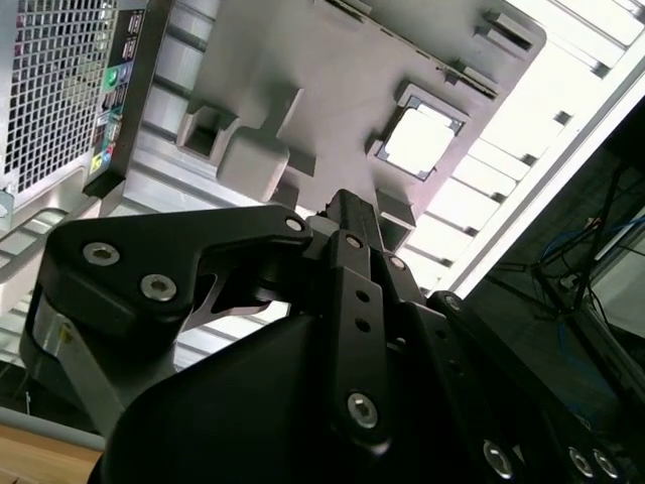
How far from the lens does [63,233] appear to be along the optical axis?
76mm

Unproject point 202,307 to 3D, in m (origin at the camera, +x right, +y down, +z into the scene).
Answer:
(-0.030, 0.017, 0.099)

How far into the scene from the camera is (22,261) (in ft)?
0.76

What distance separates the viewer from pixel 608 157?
117.2 centimetres

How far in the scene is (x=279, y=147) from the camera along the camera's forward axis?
7.66 inches

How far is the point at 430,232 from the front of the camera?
37.7cm

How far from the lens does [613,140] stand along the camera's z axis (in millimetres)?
1152

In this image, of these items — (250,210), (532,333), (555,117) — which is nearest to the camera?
(250,210)

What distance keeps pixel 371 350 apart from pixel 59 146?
0.25m

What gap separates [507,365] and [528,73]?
275mm

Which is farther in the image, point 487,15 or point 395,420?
point 487,15

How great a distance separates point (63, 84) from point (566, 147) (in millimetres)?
365

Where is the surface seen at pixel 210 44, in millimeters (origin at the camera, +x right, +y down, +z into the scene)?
(-82, -143, 293)

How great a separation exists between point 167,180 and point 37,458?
80.1 centimetres

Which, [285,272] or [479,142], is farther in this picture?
[479,142]

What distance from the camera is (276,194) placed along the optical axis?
1.076ft

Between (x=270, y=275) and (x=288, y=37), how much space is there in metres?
0.23

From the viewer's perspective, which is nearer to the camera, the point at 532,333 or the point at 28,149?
the point at 28,149

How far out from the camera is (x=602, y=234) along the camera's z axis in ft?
3.66

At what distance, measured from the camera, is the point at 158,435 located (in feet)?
0.18

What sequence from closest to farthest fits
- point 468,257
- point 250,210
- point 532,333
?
point 250,210 → point 468,257 → point 532,333

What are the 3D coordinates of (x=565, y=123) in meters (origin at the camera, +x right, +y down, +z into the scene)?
(0.198, -0.093, 0.320)

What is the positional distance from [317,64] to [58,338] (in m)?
0.27
